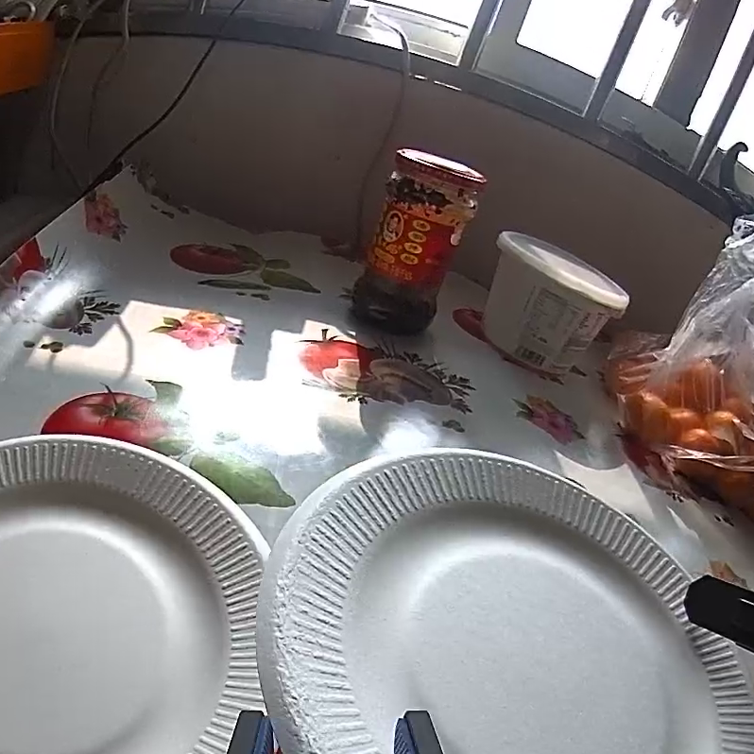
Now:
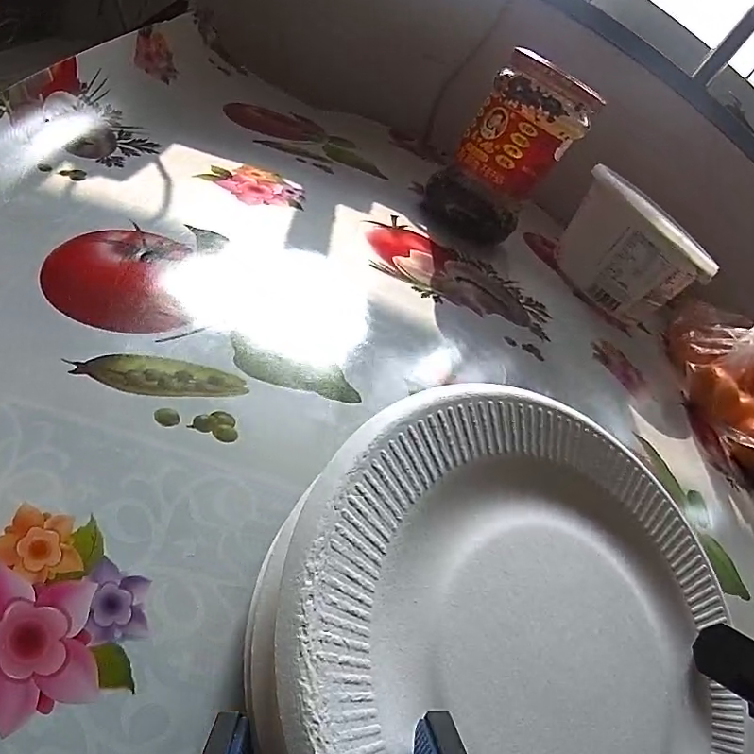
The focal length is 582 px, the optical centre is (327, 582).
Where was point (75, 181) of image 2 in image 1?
[54, 353]
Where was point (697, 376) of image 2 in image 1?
[627, 406]
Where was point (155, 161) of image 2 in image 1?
[117, 322]
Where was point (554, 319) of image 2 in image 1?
[478, 390]
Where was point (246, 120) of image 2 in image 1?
[191, 262]
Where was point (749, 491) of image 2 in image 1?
[698, 500]
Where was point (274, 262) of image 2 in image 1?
[225, 394]
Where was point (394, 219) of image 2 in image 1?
[324, 333]
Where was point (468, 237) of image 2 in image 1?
[394, 332]
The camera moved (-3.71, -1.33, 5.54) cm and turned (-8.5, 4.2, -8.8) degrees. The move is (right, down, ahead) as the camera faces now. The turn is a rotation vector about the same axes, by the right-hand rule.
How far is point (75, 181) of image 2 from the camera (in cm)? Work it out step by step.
Match in image 1: (54, 353)
Lens distortion: too large to triangulate
Estimated depth: about 20.4 cm
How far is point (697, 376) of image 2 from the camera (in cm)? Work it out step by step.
Match in image 1: (627, 406)
Lens distortion: too large to triangulate
Estimated depth: about 34.1 cm
